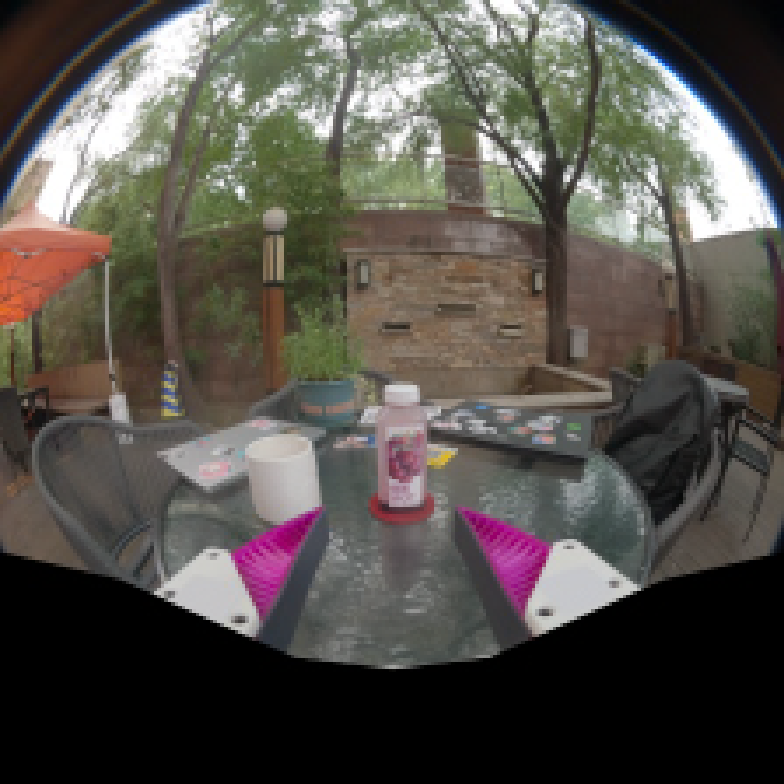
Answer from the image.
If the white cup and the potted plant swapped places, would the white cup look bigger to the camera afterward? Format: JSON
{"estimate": "no"}

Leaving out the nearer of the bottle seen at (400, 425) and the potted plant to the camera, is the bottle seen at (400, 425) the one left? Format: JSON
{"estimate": "no"}

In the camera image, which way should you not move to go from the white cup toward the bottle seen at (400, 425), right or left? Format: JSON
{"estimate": "left"}

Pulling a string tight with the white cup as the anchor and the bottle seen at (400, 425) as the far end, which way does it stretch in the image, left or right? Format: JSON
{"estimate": "right"}

